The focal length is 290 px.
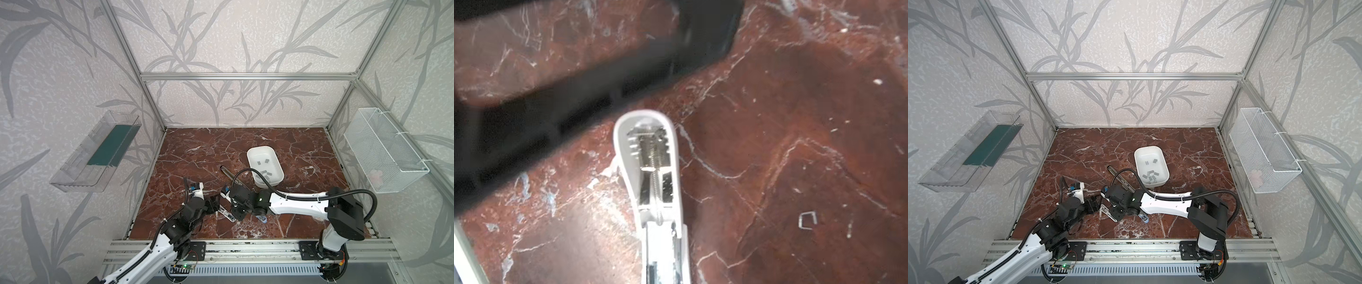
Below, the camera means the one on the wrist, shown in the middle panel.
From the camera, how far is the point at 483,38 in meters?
0.197

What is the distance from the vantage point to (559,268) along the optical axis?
0.541ft

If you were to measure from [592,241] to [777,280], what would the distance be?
0.103 m

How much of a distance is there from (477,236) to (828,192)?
20.4cm

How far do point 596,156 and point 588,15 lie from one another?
0.082 m

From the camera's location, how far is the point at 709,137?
0.163 m

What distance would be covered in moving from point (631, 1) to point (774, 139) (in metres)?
0.114

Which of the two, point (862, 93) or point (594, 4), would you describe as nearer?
point (862, 93)

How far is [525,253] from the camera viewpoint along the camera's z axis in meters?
0.170

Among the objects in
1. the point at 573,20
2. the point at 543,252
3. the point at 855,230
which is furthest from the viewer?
the point at 573,20

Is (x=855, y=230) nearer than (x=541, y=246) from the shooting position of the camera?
Yes

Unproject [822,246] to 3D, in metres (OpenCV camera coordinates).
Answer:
(0.072, 0.050, 0.145)

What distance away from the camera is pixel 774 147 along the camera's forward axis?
15.6cm

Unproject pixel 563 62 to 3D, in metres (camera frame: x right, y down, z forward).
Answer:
(-0.072, -0.045, 0.185)

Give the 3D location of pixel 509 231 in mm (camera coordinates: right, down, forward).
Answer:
(-103, 51, 173)

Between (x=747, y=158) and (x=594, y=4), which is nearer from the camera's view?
(x=747, y=158)

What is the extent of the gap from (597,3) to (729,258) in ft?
0.527

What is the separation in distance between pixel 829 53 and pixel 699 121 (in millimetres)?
76

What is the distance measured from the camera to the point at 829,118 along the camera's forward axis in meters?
0.154

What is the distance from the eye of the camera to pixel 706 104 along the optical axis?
166mm

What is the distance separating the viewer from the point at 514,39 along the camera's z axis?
0.193 metres

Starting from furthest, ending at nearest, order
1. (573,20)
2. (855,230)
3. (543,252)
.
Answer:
(573,20)
(543,252)
(855,230)

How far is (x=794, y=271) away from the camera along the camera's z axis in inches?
5.71
